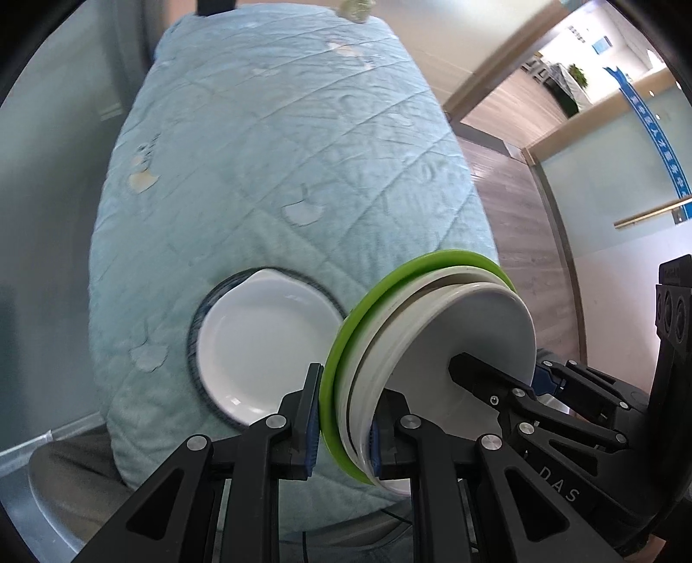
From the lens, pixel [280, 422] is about 0.08 meters away.
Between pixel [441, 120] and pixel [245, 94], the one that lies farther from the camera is pixel [441, 120].
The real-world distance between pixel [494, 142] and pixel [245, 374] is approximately 1.92 meters.
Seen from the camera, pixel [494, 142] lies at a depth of 1.36 meters.
